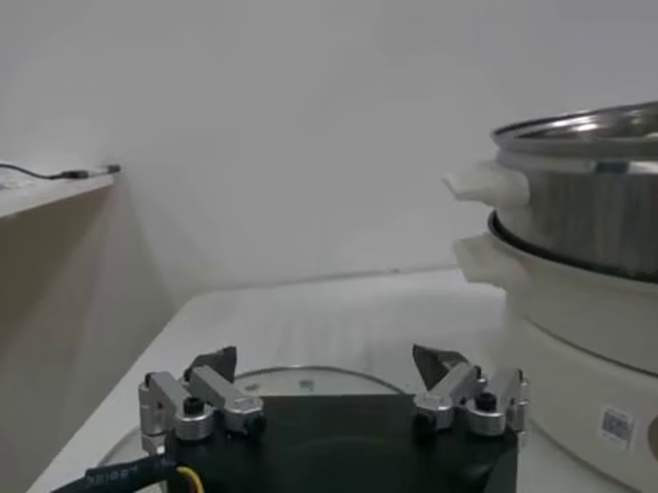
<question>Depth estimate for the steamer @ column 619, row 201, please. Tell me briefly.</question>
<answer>The steamer @ column 619, row 201 lies at roughly 9.4 inches from the camera.</answer>
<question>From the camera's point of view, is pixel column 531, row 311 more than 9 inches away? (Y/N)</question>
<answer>Y</answer>
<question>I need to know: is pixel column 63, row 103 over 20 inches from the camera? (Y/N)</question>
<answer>Y</answer>
